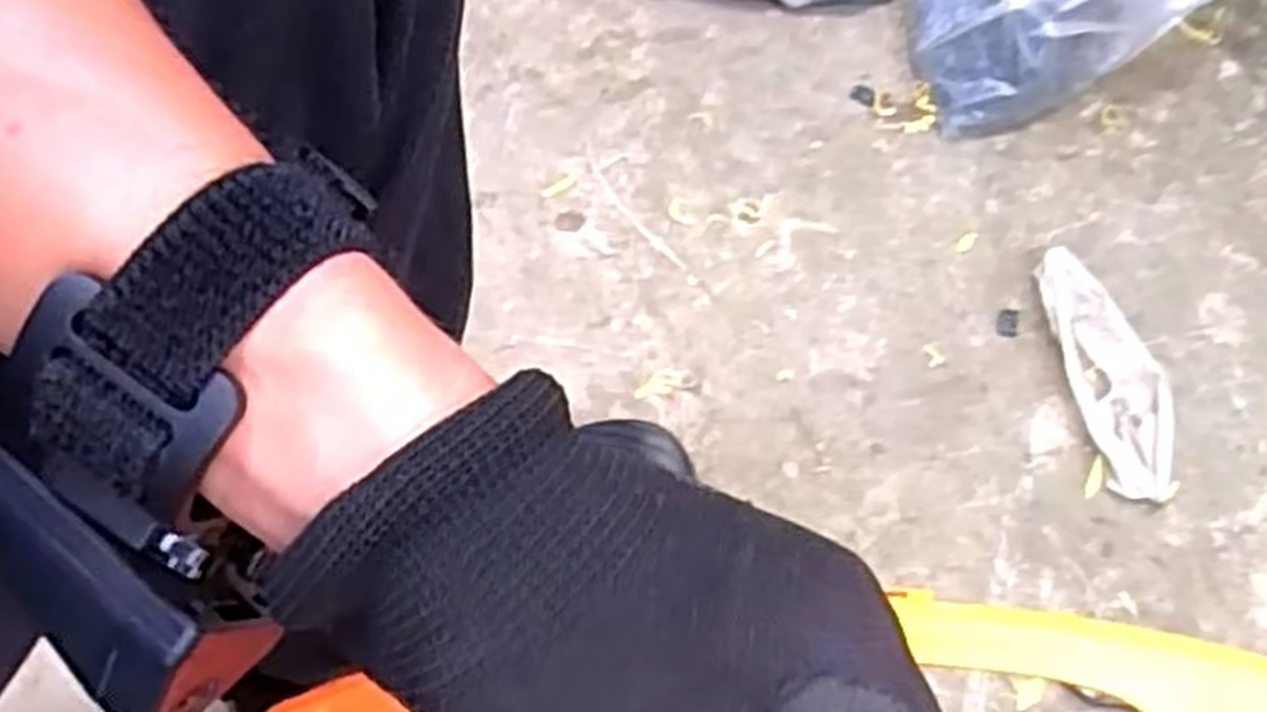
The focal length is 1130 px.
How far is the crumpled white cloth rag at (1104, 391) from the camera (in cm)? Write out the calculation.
Opposite edges: (1066, 248), (1135, 502)
True span ≈ 15.9 cm
Span in the image = √((1135 − 1066)² + (502 − 248)²) = 263 px
Distance from the camera = focal length × true span / span in the image = 1130 × 15.9 / 263 = 68.3 cm
